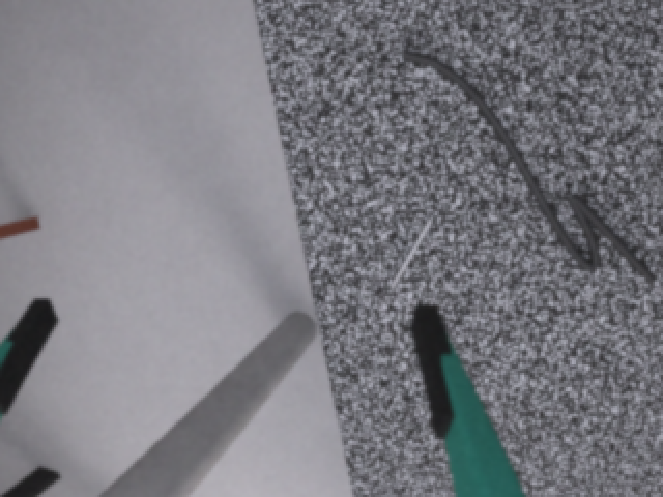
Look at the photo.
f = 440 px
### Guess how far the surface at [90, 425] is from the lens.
Its depth is about 1.441m.

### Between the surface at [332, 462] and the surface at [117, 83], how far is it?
1.243m

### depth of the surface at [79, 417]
That's 1.450m.

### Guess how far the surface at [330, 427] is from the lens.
1.140m.

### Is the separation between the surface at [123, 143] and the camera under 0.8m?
No.

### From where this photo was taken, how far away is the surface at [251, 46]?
Close to 0.976m.

